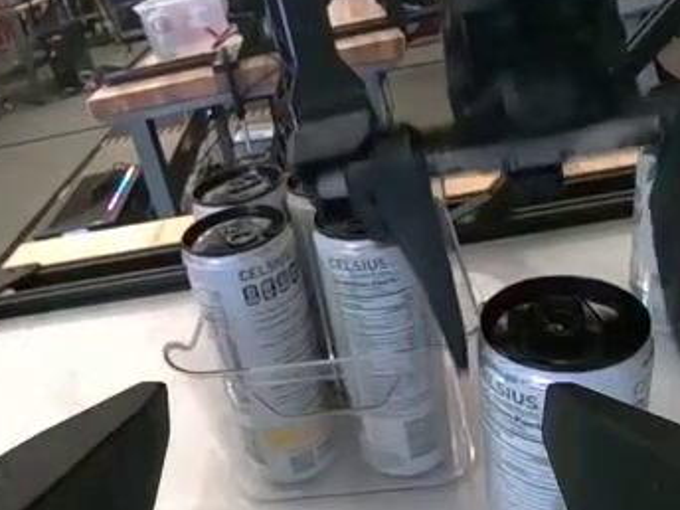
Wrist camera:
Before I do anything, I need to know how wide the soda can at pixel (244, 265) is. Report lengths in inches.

about 2.0 inches

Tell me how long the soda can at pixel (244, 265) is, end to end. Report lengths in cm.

about 16.0 centimetres

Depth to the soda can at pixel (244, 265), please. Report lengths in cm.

about 31.1 centimetres

